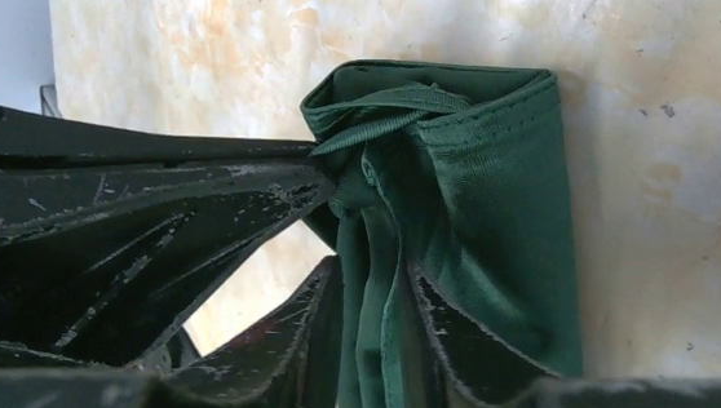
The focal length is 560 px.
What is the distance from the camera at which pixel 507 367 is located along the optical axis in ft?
0.255

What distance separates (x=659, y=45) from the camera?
0.357 ft

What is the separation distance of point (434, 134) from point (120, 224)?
0.244ft

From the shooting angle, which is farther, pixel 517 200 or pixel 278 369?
pixel 517 200

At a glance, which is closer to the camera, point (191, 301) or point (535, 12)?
point (535, 12)

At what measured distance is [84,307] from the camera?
0.137 m

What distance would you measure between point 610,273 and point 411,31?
0.088 metres

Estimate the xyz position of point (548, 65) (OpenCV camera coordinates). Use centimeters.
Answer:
(4.5, -3.3, 13.0)

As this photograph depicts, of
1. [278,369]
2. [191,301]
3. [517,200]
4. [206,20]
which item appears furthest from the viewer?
[206,20]

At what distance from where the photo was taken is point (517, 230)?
0.130 m

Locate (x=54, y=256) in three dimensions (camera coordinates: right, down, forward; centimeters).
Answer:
(-6.9, 1.2, 12.9)

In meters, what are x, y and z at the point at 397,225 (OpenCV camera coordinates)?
(0.010, 0.006, 0.147)

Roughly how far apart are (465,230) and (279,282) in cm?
14.6

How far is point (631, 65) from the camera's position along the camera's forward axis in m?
0.114

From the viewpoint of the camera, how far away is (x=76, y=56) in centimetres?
49.0

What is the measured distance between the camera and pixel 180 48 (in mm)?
306

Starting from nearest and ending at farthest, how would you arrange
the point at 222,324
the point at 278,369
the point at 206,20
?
the point at 278,369 → the point at 206,20 → the point at 222,324

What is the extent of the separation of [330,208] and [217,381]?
9.5cm

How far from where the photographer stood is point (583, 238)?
0.432ft

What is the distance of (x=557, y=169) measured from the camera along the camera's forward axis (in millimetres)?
128

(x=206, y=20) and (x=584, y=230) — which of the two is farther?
(x=206, y=20)

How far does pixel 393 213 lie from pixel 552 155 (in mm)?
42

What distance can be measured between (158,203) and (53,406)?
9.9 cm
